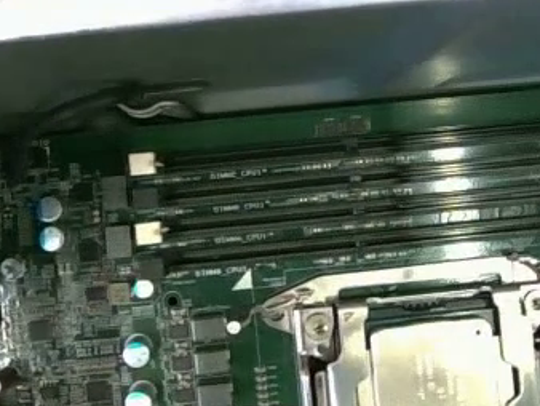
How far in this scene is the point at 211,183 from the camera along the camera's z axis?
0.200 meters

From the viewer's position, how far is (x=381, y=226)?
20.5 cm

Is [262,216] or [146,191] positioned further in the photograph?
[262,216]

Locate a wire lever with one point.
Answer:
(275, 304)

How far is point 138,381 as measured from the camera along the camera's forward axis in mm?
200

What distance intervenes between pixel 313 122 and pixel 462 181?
51mm

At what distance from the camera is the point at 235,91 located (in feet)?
0.585

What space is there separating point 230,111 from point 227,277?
5.3 centimetres

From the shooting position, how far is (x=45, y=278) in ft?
0.651

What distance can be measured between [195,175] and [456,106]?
0.087 metres

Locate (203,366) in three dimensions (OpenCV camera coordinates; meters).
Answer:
(-0.020, 0.050, 0.195)

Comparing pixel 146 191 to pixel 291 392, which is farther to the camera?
pixel 291 392

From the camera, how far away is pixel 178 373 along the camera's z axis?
201 mm

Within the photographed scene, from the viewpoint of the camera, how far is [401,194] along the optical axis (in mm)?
206

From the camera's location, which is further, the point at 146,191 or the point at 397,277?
the point at 397,277

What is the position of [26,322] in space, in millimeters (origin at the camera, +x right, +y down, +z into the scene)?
(-77, 38, 198)

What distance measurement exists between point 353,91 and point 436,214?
5.0 cm

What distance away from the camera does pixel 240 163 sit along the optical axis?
0.202 metres
